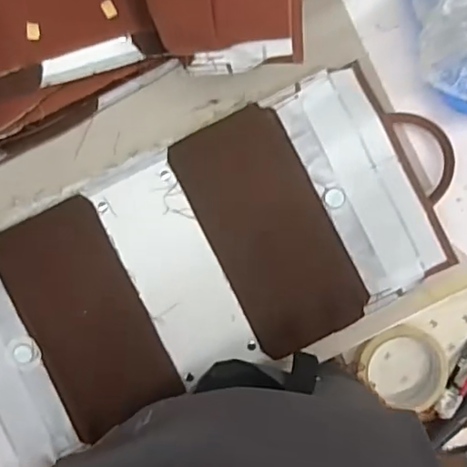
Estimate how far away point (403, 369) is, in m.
0.585
